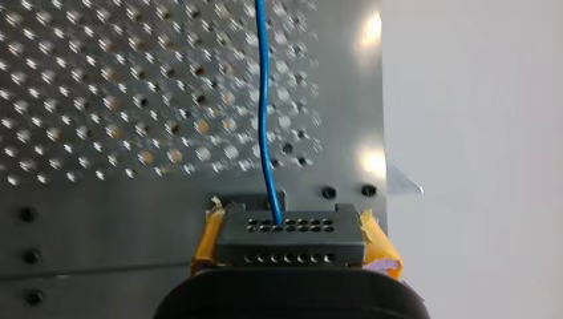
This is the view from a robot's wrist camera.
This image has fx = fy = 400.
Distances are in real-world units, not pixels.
| distance from the spot at pixel (440, 137) to the spot at pixel (244, 40) | 16.7 cm |
| distance the spot at pixel (413, 190) to the spot at pixel (306, 77) | 12.3 cm |
| range to the spot at pixel (413, 190) | 31.6 cm |
| dist the spot at pixel (481, 274) to the spot at pixel (51, 173) | 34.6 cm |
| estimated depth of the spot at pixel (481, 274) | 34.1 cm |
| the spot at pixel (440, 137) camera range | 31.4 cm |
| the spot at pixel (306, 77) z-depth | 28.6 cm |
